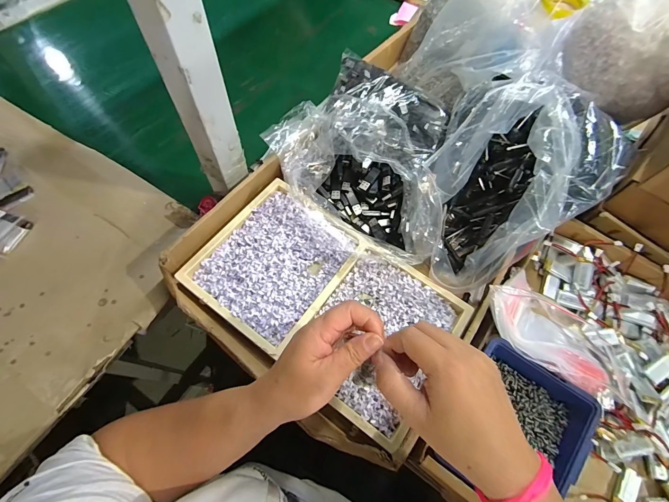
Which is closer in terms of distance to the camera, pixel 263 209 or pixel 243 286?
pixel 243 286

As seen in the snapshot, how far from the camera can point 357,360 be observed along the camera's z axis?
0.250 metres

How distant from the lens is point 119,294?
421 mm

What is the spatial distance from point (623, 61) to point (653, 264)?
26.9cm

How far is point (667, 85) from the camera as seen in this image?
0.411 metres

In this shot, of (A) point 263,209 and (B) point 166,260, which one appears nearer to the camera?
(B) point 166,260

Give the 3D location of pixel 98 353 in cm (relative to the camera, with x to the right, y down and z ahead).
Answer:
(-28.2, 12.3, 38.7)

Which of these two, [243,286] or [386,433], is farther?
[243,286]

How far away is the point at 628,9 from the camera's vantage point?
1.346 feet

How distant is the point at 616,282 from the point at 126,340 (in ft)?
2.040

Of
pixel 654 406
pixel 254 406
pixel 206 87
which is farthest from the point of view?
pixel 654 406

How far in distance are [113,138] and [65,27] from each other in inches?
12.62

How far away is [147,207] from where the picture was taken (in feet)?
1.567

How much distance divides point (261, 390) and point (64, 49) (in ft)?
2.641

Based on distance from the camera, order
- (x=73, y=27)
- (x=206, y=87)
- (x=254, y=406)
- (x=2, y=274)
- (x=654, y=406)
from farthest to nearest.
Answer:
(x=73, y=27)
(x=2, y=274)
(x=654, y=406)
(x=206, y=87)
(x=254, y=406)

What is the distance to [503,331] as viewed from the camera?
1.168 ft

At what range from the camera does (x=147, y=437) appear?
0.276 m

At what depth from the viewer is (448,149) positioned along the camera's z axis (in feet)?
1.274

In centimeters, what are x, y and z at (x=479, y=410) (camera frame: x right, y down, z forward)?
(9.6, 10.5, 21.2)

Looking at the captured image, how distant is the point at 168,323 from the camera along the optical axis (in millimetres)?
1125

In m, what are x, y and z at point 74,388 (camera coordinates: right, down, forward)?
(-0.297, 0.157, 0.370)

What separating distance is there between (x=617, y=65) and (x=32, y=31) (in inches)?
40.51

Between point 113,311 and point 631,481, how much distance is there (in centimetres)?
62.7
